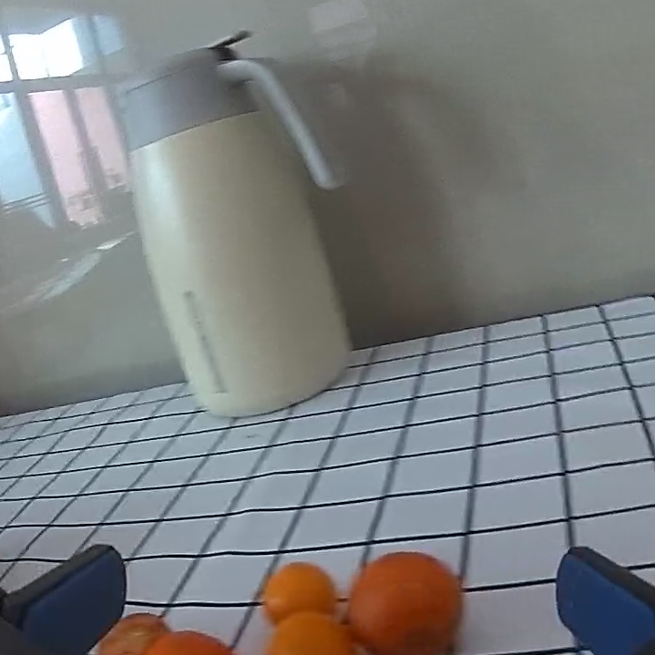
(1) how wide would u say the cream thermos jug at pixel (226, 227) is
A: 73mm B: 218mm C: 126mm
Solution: C: 126mm
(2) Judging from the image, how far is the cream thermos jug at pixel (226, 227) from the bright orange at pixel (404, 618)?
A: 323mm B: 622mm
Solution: A: 323mm
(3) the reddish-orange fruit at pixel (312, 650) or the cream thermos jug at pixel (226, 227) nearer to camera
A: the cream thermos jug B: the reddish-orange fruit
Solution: B: the reddish-orange fruit
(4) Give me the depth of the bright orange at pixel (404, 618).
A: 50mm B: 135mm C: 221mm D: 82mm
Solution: C: 221mm
